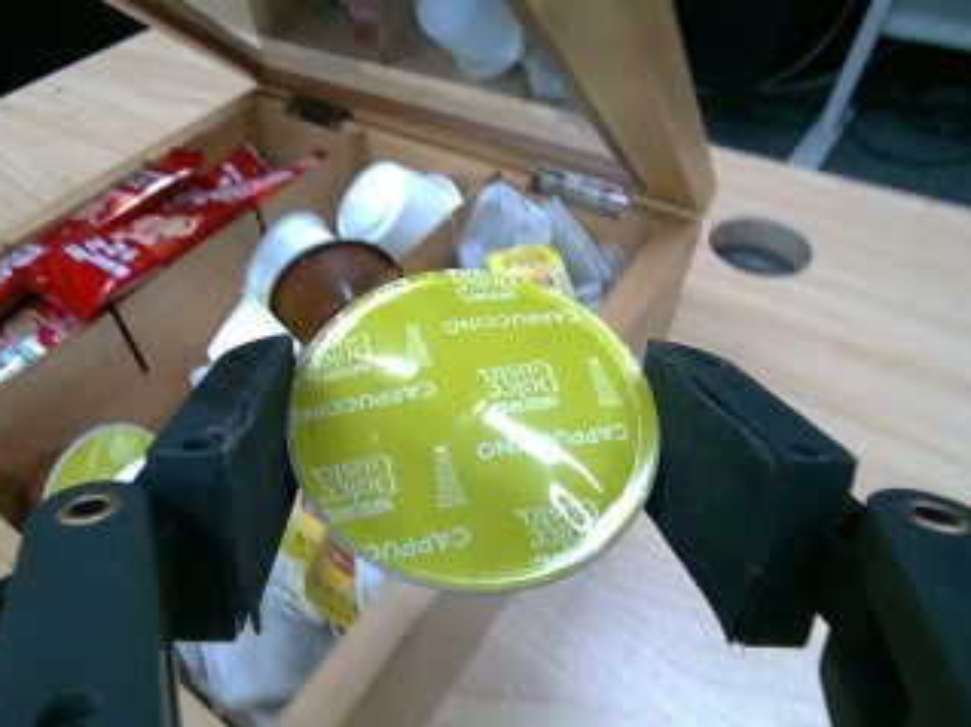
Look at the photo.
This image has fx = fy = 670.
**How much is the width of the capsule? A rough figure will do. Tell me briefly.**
Close to 5 centimeters.

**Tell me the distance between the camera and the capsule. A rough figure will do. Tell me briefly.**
Roughly 9 centimeters from the viewpoint.

